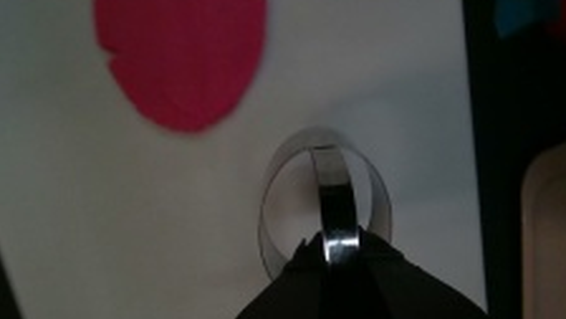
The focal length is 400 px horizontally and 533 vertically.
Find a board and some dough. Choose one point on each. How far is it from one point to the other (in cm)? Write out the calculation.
Board: pixel (375, 34), depth: about 19.8 cm
Dough: pixel (180, 16), depth: about 18.5 cm
Offset in the image plane: about 9.3 cm
Depth offset = 19.8 - 18.5 = 1.3 cm
Distance = sqrt(offset in the image plane^2 + depth offset^2) = sqrt(9.3^2 + 1.3^2) = 9.4 cm
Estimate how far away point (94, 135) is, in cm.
19.1
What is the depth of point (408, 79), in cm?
20.4
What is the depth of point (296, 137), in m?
0.202
